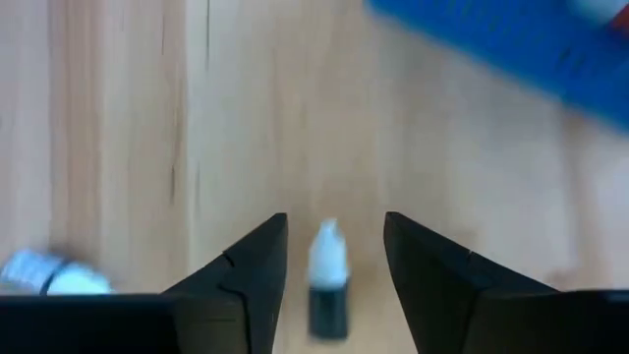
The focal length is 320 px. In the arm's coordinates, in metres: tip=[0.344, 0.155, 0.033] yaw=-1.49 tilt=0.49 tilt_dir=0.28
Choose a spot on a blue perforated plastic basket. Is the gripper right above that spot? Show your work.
Blue perforated plastic basket: pixel (566, 54)
Where the gripper would land: (344, 224)
Error right in the image ≈ 0.106 m
Error up in the image ≈ 0.080 m
Image right, in the arm's axes = (cos(yaw), sin(yaw)) = (cos(-1.49), sin(-1.49)) = (0.081, -0.997)
Image up, in the arm's axes = (-sin(yaw), cos(yaw)) = (0.997, 0.081)
Move = error right × image right + error up × image up = 0.106 × (0.081, -0.997) + 0.080 × (0.997, 0.081) = (0.088, -0.099) m
Goal = tip + move = (0.344, 0.155) + (0.088, -0.099) = (0.432, 0.056) m
Distance to move = √(0.088² + (-0.099)²) = 0.132 m
Lined up (within 0.02 m)? 0.132 ≥ 0.02, so no
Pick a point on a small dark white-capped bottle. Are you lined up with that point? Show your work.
Small dark white-capped bottle: pixel (328, 269)
Where the gripper would land: (344, 224)
Error right in the image ≈ -0.007 m
Error up in the image ≈ -0.019 m
Image right, in the arm's axes = (cos(yaw), sin(yaw)) = (cos(-1.49), sin(-1.49)) = (0.081, -0.997)
Image up, in the arm's axes = (-sin(yaw), cos(yaw)) = (0.997, 0.081)
Move = error right × image right + error up × image up = -0.007 × (0.081, -0.997) + (-0.019) × (0.997, 0.081) = (-0.020, 0.005) m
Goal = tip + move = (0.344, 0.155) + (-0.020, 0.005) = (0.324, 0.160) m
Distance to move = √((-0.020)² + 0.005²) = 0.021 m
Lined up (within 0.02 m)? 0.021 ≥ 0.02, so no
